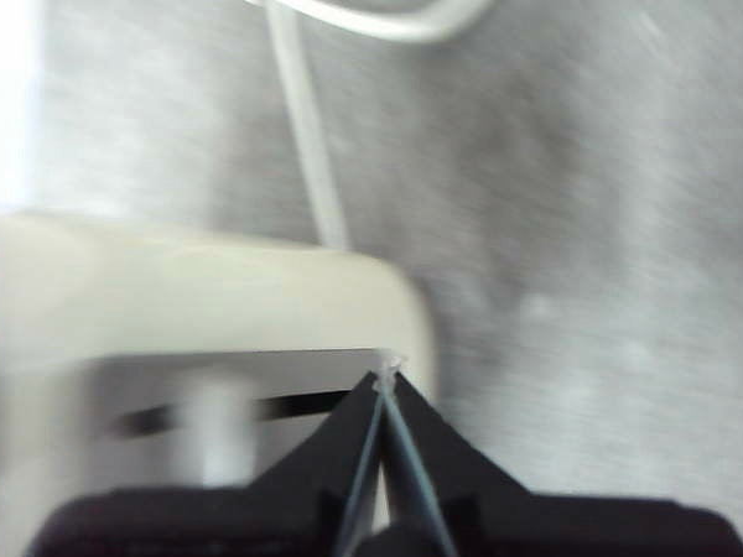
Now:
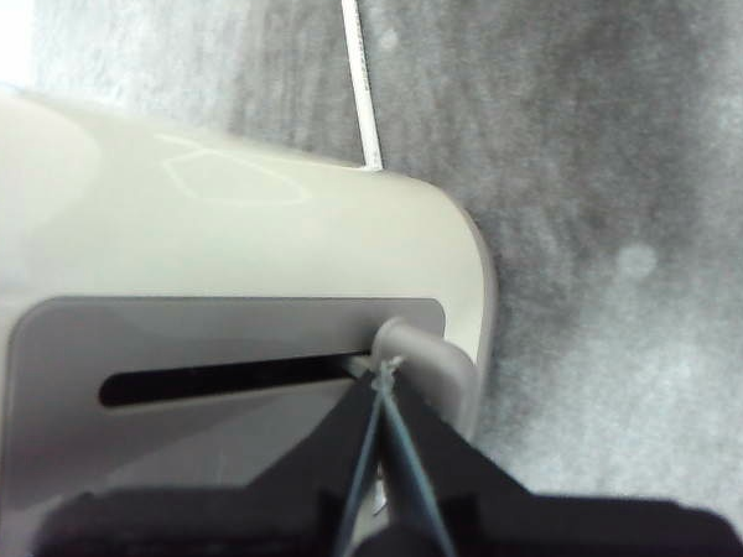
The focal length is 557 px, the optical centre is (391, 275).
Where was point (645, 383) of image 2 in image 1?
[552, 404]
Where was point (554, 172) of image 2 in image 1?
[470, 243]
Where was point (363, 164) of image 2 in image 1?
[324, 245]
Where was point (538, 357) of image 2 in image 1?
[471, 392]
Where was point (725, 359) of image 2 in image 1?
[605, 378]
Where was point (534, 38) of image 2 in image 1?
[448, 143]
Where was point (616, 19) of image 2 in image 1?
[503, 127]
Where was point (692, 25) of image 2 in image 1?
[555, 130]
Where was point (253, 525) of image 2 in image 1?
on the gripper
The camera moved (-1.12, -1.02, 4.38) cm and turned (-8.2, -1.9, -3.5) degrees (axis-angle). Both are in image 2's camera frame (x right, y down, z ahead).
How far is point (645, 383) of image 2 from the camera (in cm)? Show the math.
Same point in image 1: (552, 404)
Lens distortion: small
With the camera's turn undone = (552, 404) rotated by (8.2, 1.9, 3.5) degrees = (562, 333)
Disparity in x = 562 - 645 = -83 px
Pixels from centre = 562 - 391 = 171 px
Depth = (focal length × move right - pixels from centre × move ahead) / disparity = (557 × (-1.12) - 171 × 4.38) / (-83) = (-623.84 - 748.98) / (-83) = -1372.82 / (-83) = 16.5 cm
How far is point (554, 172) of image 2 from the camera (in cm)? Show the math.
Same point in image 1: (470, 243)
Lens distortion: small
With the camera's turn undone = (470, 243) rotated by (8.2, 1.9, 3.5) degrees = (495, 167)
Disparity in x = 495 - 554 = -59 px
Pixels from centre = 495 - 391 = 104 px
Depth = (focal length × move right - pixels from centre × move ahead) / disparity = (557 × (-1.12) - 104 × 4.38) / (-59) = (-623.84 - 455.52) / (-59) = -1079.36 / (-59) = 18.3 cm
